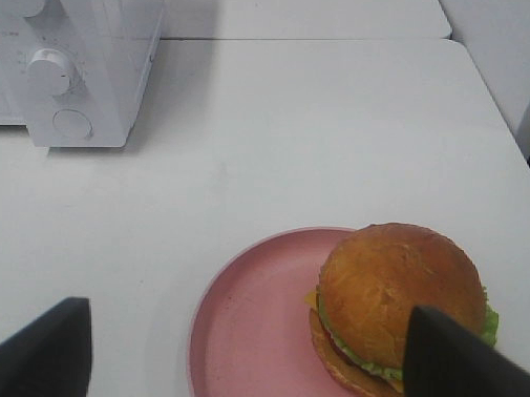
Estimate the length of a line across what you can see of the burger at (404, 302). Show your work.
True size ~ 11.5 cm
Opposite edges: (324, 365), (466, 255)
Size in pixels = sqrt((466 - 324)**2 + (365 - 255)**2) = 180 px
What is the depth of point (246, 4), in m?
0.773
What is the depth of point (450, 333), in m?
0.104
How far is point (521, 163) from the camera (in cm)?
52.8
